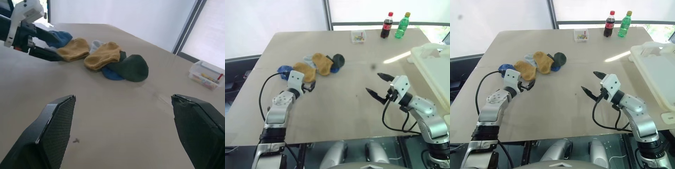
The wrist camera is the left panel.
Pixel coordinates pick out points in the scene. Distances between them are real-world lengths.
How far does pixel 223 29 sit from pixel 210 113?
81.6 cm

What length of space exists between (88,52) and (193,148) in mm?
389

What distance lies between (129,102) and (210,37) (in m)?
0.68

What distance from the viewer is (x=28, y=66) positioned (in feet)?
1.06

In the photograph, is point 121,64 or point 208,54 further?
point 208,54

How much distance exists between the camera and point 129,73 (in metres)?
0.35

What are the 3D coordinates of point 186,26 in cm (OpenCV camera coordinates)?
(40.8, -31.3, 73.8)

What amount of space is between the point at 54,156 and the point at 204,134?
0.07 metres

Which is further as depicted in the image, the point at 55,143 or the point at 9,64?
the point at 9,64

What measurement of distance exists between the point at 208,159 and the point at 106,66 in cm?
32.4

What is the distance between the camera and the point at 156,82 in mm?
387

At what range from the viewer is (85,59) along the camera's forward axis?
14.76 inches

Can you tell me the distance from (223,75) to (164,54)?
0.24m

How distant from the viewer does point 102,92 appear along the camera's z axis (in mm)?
303

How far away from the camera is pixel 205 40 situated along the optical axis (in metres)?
0.71

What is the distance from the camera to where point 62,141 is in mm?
76

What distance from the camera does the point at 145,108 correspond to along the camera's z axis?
0.29 metres

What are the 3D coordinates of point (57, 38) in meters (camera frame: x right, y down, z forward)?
(-0.160, -0.135, 0.410)

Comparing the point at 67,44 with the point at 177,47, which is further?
the point at 177,47

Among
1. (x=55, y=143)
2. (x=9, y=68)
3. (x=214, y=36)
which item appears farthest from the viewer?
(x=214, y=36)

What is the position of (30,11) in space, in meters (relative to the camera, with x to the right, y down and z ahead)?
(-0.157, -0.141, 0.266)

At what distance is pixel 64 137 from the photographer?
0.08 metres

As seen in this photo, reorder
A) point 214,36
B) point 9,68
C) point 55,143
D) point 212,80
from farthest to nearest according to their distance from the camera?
point 214,36 → point 212,80 → point 9,68 → point 55,143
